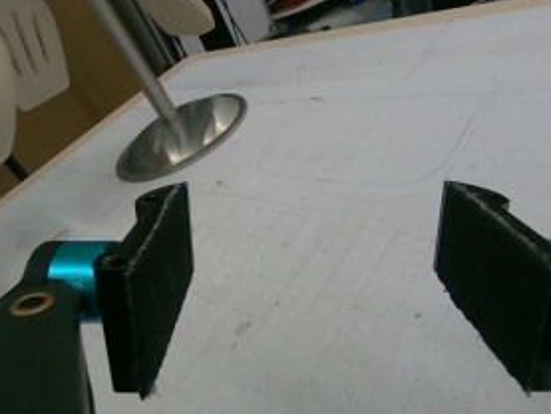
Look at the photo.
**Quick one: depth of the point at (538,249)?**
~6.8 cm

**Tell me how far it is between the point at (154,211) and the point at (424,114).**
~24.8 cm

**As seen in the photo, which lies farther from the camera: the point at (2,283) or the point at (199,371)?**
the point at (2,283)

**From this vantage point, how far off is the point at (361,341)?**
~18.3 cm

